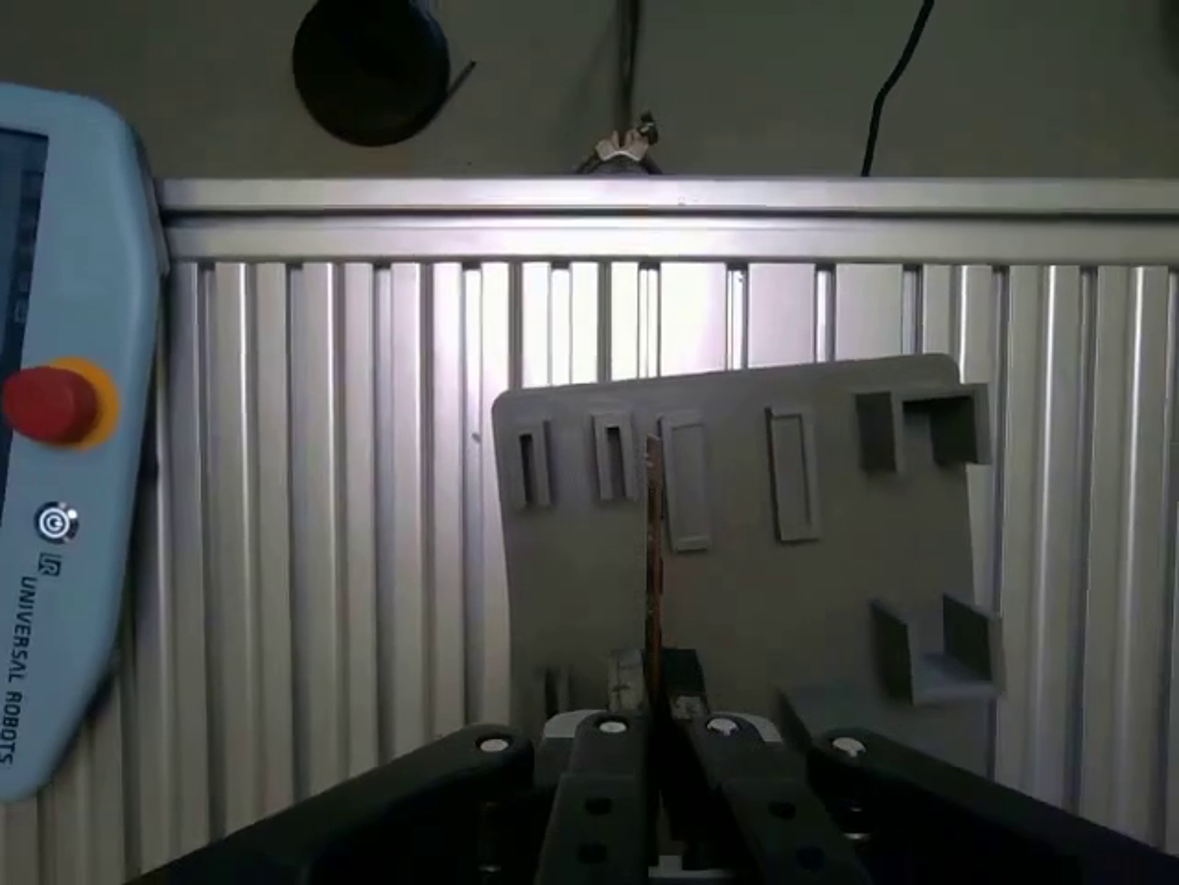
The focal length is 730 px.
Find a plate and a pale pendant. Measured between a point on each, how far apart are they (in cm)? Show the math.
Plate: pixel (793, 590), depth ≈ 32.1 cm
Pale pendant: pixel (65, 555), depth ≈ 29.6 cm
Difference in the image plane ≈ 30.6 cm
Depth difference = 32.1 - 29.6 = 2.5 cm
Total distance = sqrt(difference in the image plane^2 + depth difference^2) = sqrt(30.6^2 + 2.5^2) = 30.7 cm
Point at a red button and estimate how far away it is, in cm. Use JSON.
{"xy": [46, 404], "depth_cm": 27.4}
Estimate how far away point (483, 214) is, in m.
0.325
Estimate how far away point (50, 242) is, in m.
0.290
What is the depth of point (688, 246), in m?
0.323
